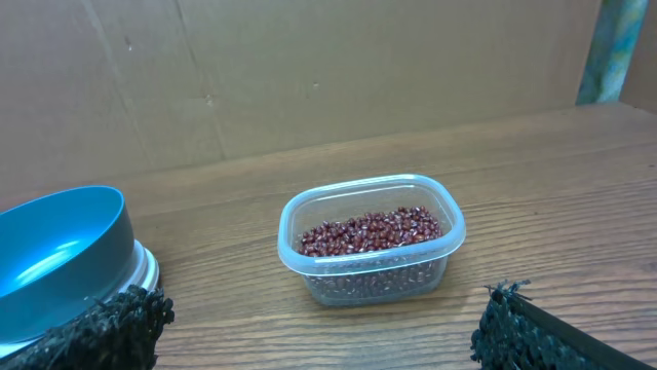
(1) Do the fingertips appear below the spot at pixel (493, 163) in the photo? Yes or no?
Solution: yes
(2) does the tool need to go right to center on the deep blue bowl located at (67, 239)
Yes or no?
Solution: no
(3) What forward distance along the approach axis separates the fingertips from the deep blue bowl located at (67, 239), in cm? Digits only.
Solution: 23.7
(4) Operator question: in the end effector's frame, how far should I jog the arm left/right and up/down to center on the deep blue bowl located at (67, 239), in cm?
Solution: left by 29.3, then down by 14.1
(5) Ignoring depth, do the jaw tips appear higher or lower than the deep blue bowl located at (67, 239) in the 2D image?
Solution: lower
